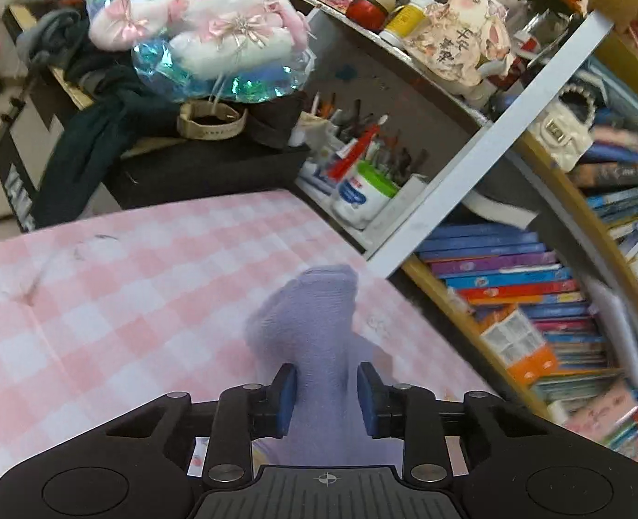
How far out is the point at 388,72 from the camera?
72.9 centimetres

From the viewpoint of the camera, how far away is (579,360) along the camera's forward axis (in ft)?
1.681

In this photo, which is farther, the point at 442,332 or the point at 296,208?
the point at 442,332

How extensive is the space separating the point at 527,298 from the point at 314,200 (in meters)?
0.428

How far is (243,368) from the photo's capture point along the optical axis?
23.7 cm

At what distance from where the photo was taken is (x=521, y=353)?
50.7 cm

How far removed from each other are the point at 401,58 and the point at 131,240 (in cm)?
51.5

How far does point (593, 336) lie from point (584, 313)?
5.2 centimetres

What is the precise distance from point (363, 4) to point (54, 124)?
0.524 meters

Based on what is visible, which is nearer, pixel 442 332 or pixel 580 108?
pixel 580 108

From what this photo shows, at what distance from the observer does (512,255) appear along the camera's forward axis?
54.0 cm

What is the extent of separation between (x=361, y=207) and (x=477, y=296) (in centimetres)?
26.1

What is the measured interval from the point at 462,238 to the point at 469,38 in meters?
0.338

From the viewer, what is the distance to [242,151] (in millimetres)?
430

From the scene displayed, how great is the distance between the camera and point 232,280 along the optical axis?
0.994 ft

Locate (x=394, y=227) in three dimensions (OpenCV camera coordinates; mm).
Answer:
(122, -52, 553)

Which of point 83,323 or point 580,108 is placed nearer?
point 83,323

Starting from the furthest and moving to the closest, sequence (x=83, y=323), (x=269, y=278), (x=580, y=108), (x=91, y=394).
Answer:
(x=580, y=108) → (x=269, y=278) → (x=83, y=323) → (x=91, y=394)

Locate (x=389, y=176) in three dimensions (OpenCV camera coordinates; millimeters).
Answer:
(140, -166, 671)

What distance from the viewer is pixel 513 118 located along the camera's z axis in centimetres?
41.5

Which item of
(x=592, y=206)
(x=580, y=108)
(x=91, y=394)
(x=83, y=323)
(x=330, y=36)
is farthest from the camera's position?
(x=330, y=36)

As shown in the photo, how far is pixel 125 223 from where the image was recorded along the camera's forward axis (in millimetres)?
261

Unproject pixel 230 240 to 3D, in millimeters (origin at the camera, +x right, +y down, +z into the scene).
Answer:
(-90, -20, 347)
